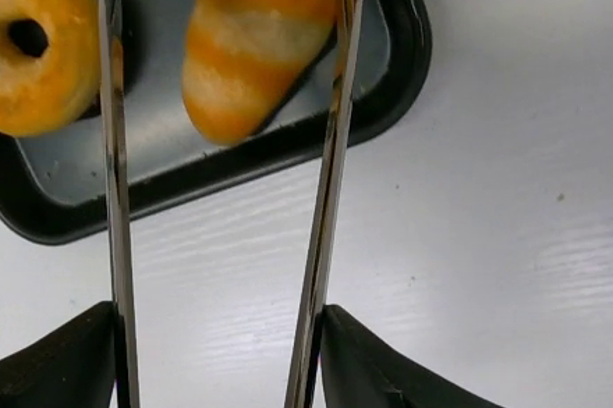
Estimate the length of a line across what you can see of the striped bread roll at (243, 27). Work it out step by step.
Actual span ≈ 5.9 cm
Edge pixels: (189, 23), (330, 34)
Span in the image = √((330 − 189)² + (34 − 23)²) = 141 px
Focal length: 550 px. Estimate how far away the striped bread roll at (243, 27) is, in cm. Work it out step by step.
Depth = focal length × actual span / span in the image = 550 × 5.9 / 141 = 23.0 cm
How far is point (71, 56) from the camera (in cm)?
24.4
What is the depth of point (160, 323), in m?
0.324
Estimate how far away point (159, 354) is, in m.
0.332
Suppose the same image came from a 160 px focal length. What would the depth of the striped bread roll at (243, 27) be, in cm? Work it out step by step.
Depth = focal length × actual span / span in the image = 160 × 5.9 / 141 = 6.7 cm
